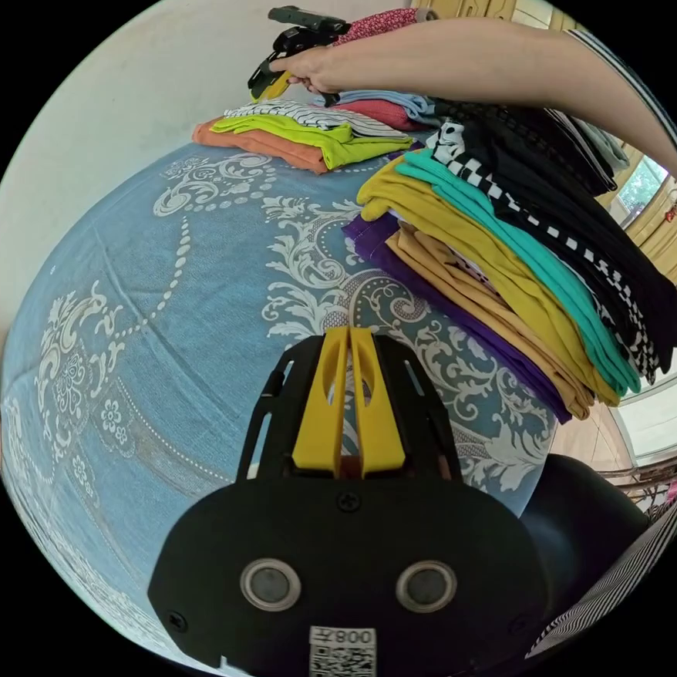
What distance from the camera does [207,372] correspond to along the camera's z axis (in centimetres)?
19.0

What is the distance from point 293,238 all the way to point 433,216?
172mm

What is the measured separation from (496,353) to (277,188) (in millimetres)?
408

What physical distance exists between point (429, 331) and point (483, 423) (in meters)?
0.12

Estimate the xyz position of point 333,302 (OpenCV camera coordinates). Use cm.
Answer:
(-0.5, -3.8, 22.7)

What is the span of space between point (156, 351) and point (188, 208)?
0.26 metres

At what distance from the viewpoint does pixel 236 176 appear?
324 mm

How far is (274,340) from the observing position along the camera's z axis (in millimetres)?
206

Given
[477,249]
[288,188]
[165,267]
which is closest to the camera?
[477,249]

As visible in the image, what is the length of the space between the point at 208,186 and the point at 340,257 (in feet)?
1.05

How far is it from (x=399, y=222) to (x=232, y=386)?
270 mm

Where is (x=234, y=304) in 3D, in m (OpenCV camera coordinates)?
(-0.114, -0.037, 0.218)

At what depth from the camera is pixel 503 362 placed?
208 mm

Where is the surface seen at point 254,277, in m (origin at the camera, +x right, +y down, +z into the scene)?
(-0.097, -0.069, 0.232)

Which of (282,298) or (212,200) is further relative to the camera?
(212,200)

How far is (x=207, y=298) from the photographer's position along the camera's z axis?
0.718 ft

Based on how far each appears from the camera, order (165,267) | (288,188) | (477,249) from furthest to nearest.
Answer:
(288,188) → (165,267) → (477,249)

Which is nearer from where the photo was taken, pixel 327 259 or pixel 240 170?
pixel 327 259

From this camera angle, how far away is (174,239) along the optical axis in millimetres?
253

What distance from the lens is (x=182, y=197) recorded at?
29.4cm

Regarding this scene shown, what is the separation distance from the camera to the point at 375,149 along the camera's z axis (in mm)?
343

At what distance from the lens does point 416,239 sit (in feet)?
0.74
